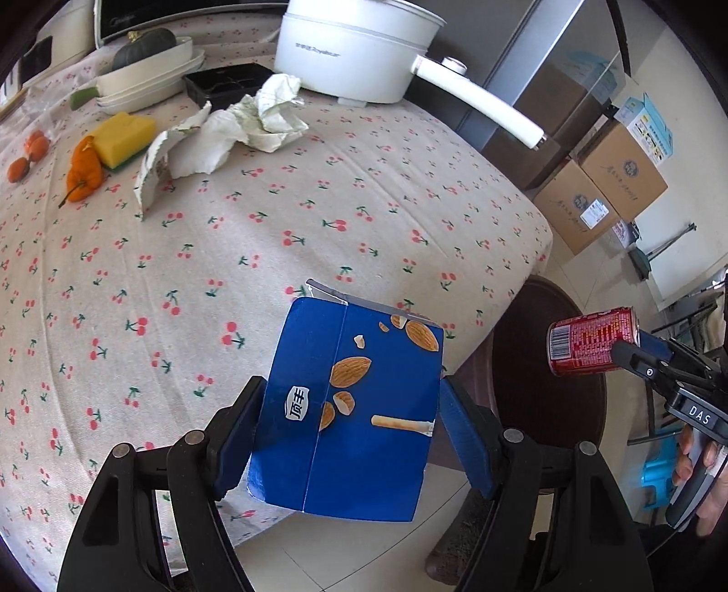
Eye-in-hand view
Give the pixel coordinates of the black tray.
x=227, y=84
Give a pixel on a cherry-print tablecloth, and its distance along the optical axis in centimetres.
x=227, y=254, 16.7 cm
The spot at x=395, y=157 is how far from the camera?
around 26.9 cm
Estimate the distance between the camera and the spot at x=424, y=259.
around 20.4 cm
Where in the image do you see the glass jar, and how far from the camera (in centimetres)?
not in frame
